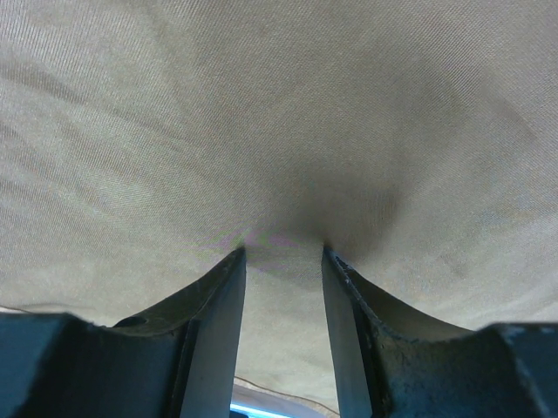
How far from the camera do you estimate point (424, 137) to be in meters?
0.111

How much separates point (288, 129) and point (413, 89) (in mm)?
39

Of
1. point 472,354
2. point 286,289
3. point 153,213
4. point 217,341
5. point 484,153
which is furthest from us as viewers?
point 286,289

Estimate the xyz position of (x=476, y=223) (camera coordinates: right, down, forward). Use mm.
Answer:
(77, 4, 137)

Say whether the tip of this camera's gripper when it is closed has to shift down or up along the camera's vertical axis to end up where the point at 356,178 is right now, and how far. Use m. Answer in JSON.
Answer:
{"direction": "up", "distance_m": 0.031}

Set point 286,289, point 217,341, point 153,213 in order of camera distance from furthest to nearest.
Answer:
point 286,289, point 153,213, point 217,341

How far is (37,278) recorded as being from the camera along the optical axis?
0.567 feet

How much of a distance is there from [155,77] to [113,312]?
0.480 feet

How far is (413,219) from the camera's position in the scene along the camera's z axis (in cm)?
13.7

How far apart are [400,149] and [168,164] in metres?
0.080

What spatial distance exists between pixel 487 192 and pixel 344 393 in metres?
0.088

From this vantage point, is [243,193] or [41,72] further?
[243,193]

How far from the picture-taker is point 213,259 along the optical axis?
0.519ft

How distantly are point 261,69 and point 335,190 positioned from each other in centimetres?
5.1

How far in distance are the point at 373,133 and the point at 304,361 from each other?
0.174 m

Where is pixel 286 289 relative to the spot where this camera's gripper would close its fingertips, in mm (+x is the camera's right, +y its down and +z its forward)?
(2, 20, 23)

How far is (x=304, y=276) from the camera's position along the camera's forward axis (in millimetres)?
164

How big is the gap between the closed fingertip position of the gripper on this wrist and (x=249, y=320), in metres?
0.064

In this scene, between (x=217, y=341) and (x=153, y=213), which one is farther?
(x=153, y=213)

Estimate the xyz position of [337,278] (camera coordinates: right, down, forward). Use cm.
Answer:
(1.6, 2.0, 10.7)

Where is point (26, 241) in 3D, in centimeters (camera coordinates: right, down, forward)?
(-11.7, 1.2, 15.3)

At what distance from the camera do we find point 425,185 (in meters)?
0.124

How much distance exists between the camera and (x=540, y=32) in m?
0.089

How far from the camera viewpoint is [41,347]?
32 mm

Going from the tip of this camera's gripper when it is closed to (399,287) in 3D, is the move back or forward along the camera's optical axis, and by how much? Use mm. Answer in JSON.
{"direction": "forward", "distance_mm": 19}

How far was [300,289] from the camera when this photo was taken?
0.172m
